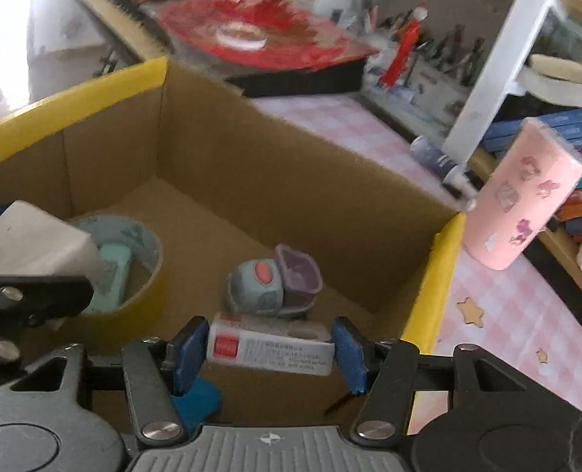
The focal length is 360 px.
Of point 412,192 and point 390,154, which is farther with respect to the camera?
point 390,154

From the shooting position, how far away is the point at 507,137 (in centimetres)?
45.8

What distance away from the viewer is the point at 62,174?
0.208 meters

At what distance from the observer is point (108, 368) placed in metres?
0.080

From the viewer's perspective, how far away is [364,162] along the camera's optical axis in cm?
21.2

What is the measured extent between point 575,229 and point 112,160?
0.575 m

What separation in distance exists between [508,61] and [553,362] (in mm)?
361

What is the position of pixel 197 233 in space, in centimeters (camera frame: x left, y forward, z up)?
(7.5, 28.4, 0.2)

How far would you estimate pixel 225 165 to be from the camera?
26.5cm

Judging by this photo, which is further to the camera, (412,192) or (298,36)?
(298,36)

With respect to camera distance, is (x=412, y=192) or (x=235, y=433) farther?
(x=412, y=192)

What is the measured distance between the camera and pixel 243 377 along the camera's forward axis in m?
0.217

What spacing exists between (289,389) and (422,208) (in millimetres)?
140

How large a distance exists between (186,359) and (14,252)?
91mm

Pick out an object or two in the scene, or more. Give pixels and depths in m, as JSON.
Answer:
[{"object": "red label", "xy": [271, 348], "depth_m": 0.128}, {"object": "pink cup", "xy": [521, 202], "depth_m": 0.316}, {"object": "tape roll", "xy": [125, 265], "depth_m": 0.225}, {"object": "grey-blue toy car", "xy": [271, 280], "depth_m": 0.223}, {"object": "soft white block", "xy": [32, 246], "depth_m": 0.123}]

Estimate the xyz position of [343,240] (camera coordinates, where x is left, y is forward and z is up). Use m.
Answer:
(-0.035, 0.246, -0.003)

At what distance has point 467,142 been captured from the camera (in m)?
0.456

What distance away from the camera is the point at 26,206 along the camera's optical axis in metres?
0.135
